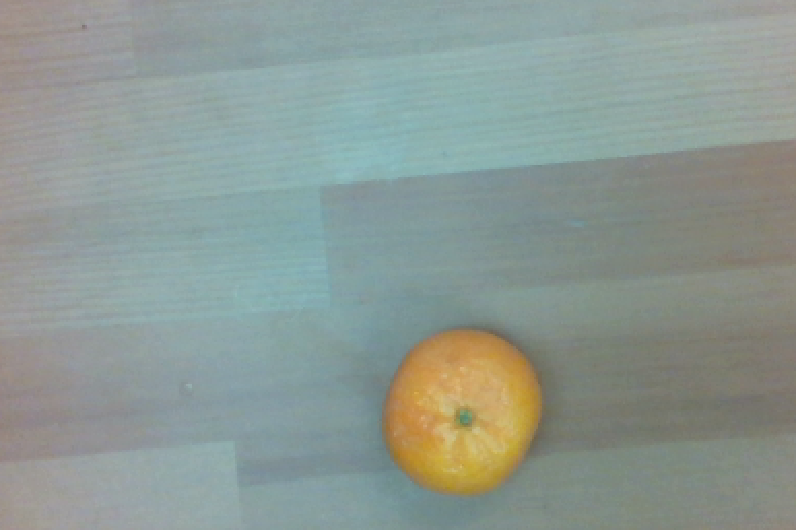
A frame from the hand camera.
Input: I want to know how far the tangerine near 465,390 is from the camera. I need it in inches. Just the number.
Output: 15.2
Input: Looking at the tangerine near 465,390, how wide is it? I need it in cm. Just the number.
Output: 4.7
